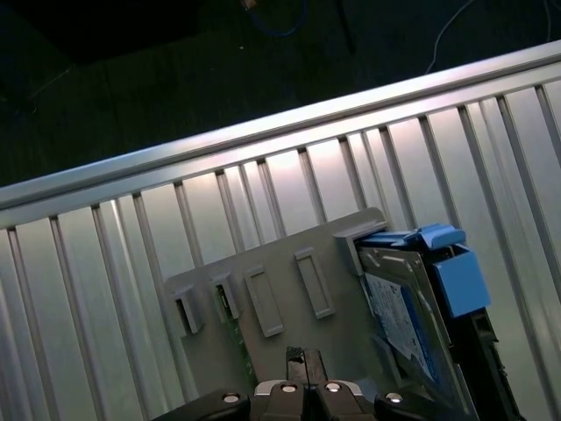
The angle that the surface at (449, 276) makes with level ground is 5 deg.
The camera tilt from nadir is 4 deg.
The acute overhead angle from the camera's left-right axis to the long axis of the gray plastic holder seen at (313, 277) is 70 deg.
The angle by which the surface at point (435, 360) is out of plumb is 0 deg.
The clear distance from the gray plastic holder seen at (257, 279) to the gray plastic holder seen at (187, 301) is 0.04 meters.
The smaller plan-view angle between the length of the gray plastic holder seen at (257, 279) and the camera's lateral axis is 71 deg.
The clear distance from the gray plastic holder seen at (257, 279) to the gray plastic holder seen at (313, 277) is 0.03 meters.
